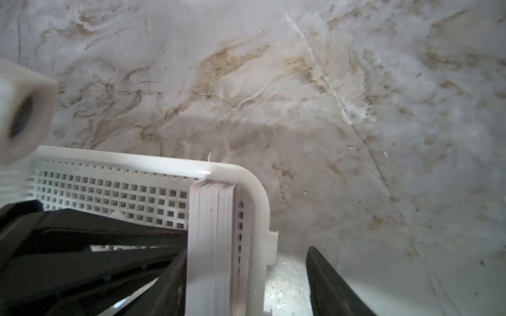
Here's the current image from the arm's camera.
The lateral move that lines the hand up with the white slotted basket located at <130, 188> is 10.0 cm to the left.
The fingertips would draw even with the white slotted basket located at <130, 188> after a forward move of 6.4 cm.
